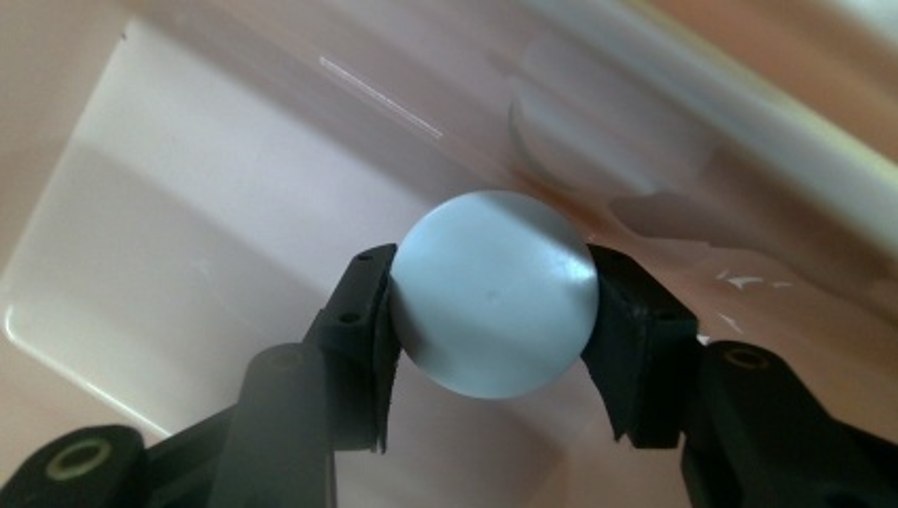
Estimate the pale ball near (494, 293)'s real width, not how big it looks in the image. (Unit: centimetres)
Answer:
roughly 3.9 cm
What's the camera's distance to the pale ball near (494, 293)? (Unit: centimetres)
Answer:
That's 8.7 cm.
